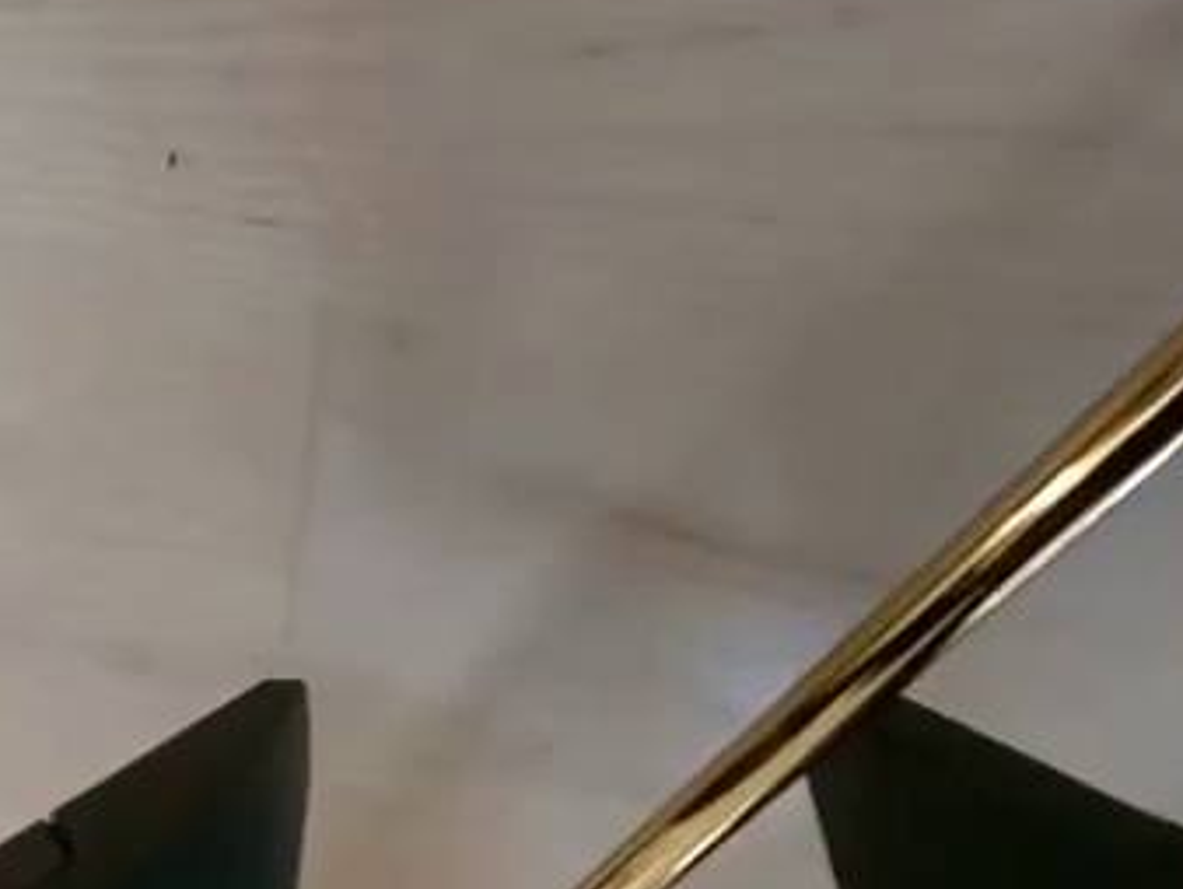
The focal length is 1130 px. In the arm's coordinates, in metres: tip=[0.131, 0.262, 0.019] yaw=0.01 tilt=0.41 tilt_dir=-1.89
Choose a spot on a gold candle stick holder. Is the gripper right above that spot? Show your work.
Gold candle stick holder: at (967, 575)
Where the gripper would land: (567, 579)
Gap right in the image ≈ 0.031 m
Gap up in the image ≈ 0.025 m
Image right, in the arm's axes = (cos(yaw), sin(yaw)) = (cos(0.01), sin(0.01)) = (1.000, 0.010)
Image up, in the arm's axes = (-sin(yaw), cos(yaw)) = (-0.010, 1.000)
Move = gap right × image right + gap up × image up = 0.031 × (1.000, 0.010) + 0.025 × (-0.010, 1.000) = (0.031, 0.025) m
New position = tip + move = (0.131, 0.262) + (0.031, 0.025) = (0.162, 0.287) m
Length of the move = √(0.031² + 0.025²) = 0.040 m
Lined up (within 0.02 m)? 0.040 ≥ 0.02, so no
